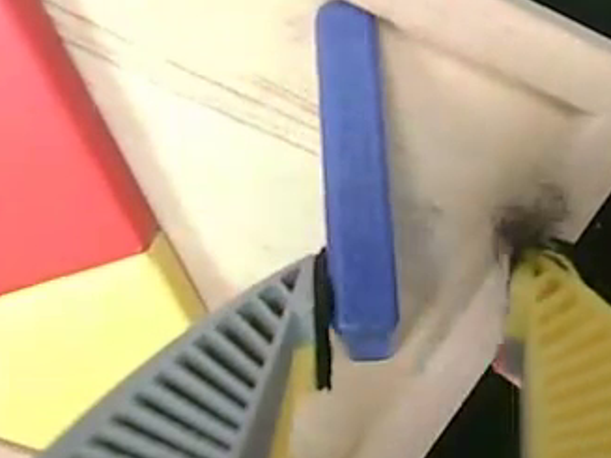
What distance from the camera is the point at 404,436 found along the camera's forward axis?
15.5 centimetres

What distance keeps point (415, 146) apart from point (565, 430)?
0.175 feet

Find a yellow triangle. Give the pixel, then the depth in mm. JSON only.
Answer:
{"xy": [42, 352], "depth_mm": 153}

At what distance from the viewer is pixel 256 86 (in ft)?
0.420

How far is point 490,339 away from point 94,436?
2.93 inches

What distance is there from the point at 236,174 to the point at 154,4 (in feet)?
0.095

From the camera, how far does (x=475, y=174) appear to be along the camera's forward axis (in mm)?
132

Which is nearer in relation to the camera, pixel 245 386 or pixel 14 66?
pixel 245 386

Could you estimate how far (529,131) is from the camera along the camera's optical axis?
0.418 feet

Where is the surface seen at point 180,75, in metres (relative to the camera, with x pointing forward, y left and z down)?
(0.128, 0.019, -0.023)

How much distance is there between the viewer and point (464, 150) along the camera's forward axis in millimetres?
130

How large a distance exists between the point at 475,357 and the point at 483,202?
2.9cm

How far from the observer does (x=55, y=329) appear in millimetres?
150

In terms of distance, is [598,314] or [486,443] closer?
[598,314]

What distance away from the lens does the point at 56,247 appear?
14.0 cm

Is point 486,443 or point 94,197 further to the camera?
point 486,443

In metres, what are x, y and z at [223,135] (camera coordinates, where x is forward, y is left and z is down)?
(0.132, 0.013, -0.014)

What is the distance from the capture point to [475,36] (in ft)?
0.378
